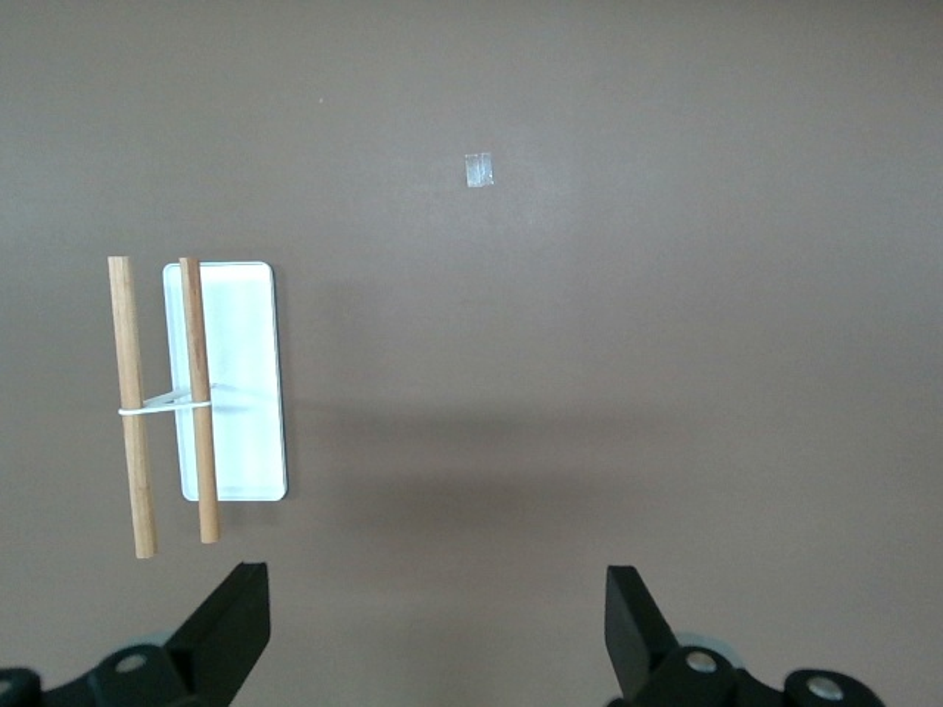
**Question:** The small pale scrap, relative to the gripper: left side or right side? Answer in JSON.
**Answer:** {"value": "right"}

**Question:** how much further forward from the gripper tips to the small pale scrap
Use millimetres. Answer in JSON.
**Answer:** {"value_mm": 392}

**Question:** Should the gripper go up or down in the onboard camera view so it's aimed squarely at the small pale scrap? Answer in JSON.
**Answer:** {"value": "up"}

